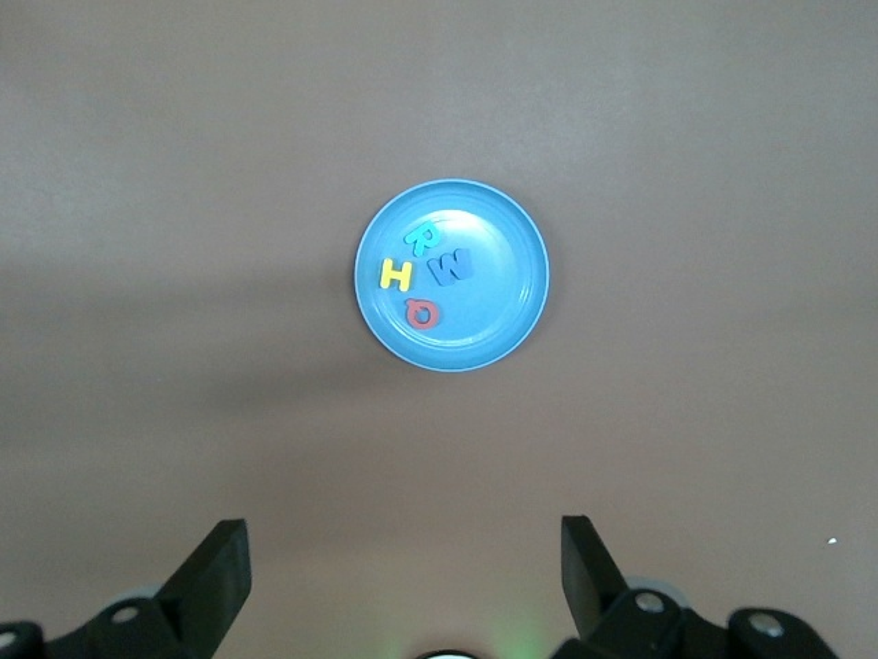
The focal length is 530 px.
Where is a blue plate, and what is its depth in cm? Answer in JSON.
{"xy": [512, 319], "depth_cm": 55.9}
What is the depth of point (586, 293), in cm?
56.7
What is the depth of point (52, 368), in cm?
58.0
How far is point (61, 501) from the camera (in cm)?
62.0
